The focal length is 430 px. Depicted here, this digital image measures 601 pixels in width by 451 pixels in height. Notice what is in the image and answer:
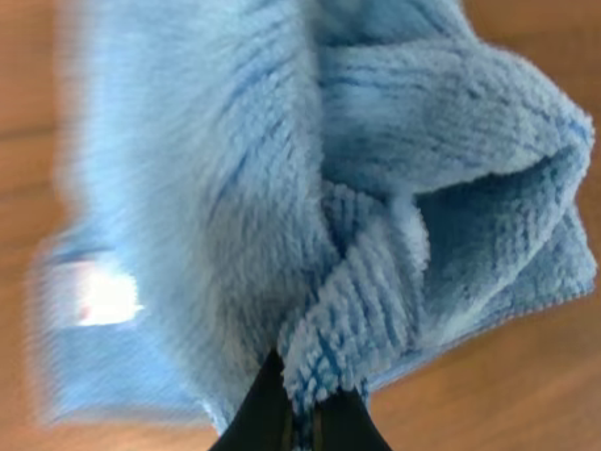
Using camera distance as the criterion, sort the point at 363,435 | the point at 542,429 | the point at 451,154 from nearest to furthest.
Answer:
the point at 363,435, the point at 451,154, the point at 542,429

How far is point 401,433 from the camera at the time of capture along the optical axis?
144mm

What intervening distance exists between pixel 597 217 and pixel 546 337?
0.046 m

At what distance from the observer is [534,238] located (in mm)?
119

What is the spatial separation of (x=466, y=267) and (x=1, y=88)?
179 mm

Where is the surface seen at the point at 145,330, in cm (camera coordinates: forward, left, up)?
(14.4, 5.3, -3.6)

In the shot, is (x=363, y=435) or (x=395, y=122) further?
(x=395, y=122)

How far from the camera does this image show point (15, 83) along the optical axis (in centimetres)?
16.3

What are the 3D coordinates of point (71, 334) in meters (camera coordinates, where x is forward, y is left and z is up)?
(0.150, 0.081, -0.039)

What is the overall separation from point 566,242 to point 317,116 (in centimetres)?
8.4

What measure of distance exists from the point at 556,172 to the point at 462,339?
6.3 cm

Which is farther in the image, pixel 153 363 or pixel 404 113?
pixel 153 363

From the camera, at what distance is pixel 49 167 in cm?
15.8

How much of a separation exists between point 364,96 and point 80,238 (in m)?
0.110

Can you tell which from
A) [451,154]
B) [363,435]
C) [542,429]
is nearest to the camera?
[363,435]

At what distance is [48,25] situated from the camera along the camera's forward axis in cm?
16.5

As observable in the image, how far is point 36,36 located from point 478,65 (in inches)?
6.38

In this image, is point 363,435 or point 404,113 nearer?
point 363,435

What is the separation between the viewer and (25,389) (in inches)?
5.90

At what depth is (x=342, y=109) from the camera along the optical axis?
12.9 cm

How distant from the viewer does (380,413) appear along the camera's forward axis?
144mm

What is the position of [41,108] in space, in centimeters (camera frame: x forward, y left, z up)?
(16.1, 9.9, 4.5)

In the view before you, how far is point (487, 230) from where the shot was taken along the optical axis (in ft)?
0.397
